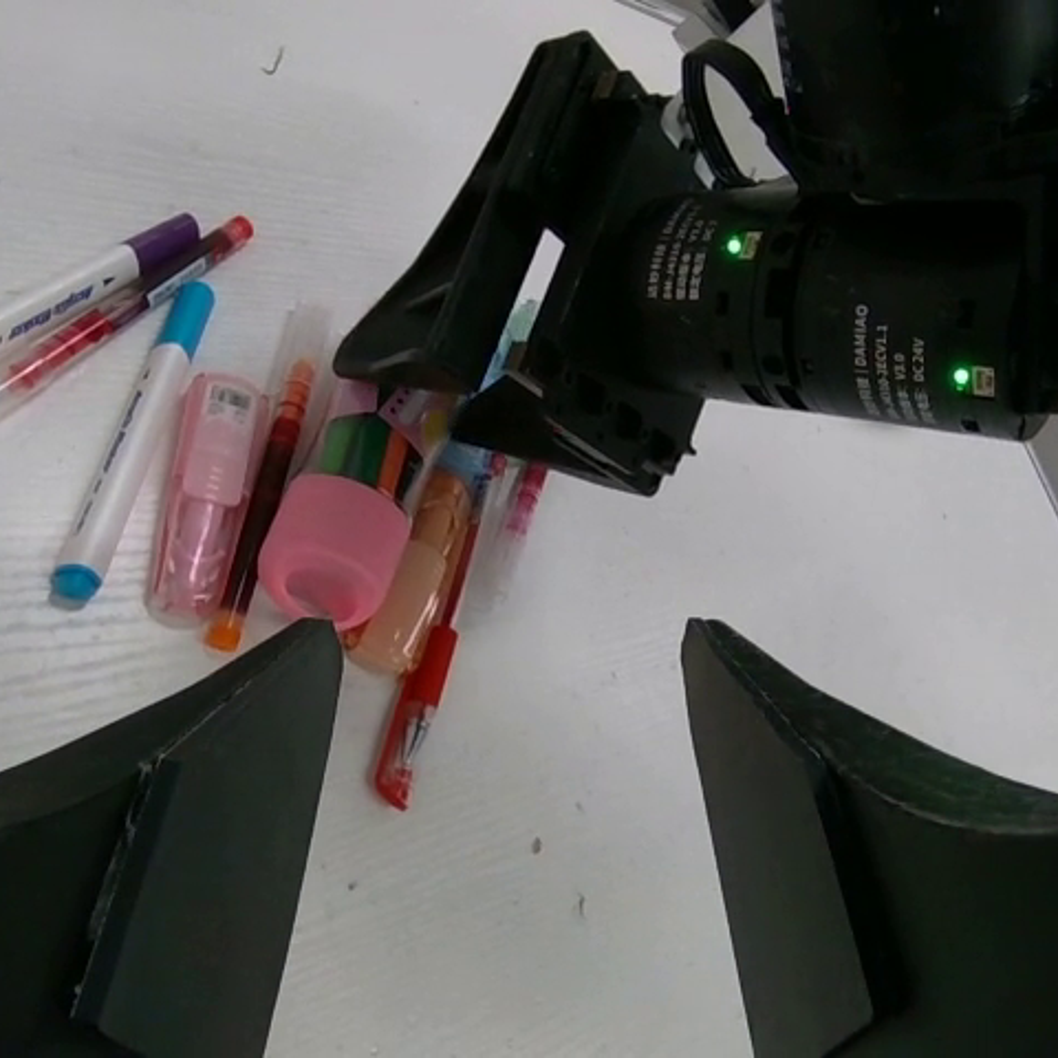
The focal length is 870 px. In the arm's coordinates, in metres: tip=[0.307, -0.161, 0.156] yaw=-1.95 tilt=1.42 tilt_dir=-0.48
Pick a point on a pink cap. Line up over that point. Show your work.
Pink cap: at (338, 538)
Going straight down, the gripper lands at: (253, 793)
Offset right in the picture ≈ 0.002 m
Offset up in the picture ≈ 0.070 m
Picture right, in the arm's axes = (cos(yaw), sin(yaw)) = (cos(-1.95), sin(-1.95)) = (-0.370, -0.929)
Picture up, in the arm's axes = (-sin(yaw), cos(yaw)) = (0.929, -0.370)
Move = offset right × picture right + offset up × picture up = 0.002 × (-0.370, -0.929) + 0.070 × (0.929, -0.370) = (0.064, -0.028) m
New position = tip + move = (0.307, -0.161) + (0.064, -0.028) = (0.371, -0.189) m
Length of the move = √(0.064² + (-0.028)²) = 0.070 m
Lined up before the move (within 0.02 m)? 0.070 ≥ 0.02, so no
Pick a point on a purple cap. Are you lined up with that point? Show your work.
Purple cap: at (166, 241)
Going straight down, the gripper lands at: (253, 793)
Offset right in the picture ≈ -0.065 m
Offset up in the picture ≈ 0.179 m
Picture right, in the arm's axes = (cos(yaw), sin(yaw)) = (cos(-1.95), sin(-1.95)) = (-0.370, -0.929)
Picture up, in the arm's axes = (-sin(yaw), cos(yaw)) = (0.929, -0.370)
Move = offset right × picture right + offset up × picture up = -0.065 × (-0.370, -0.929) + 0.179 × (0.929, -0.370) = (0.190, -0.006) m
New position = tip + move = (0.307, -0.161) + (0.190, -0.006) = (0.497, -0.167) m
Length of the move = √(0.190² + (-0.006)²) = 0.190 m
Lined up (within 0.02 m)? 0.190 ≥ 0.02, so no
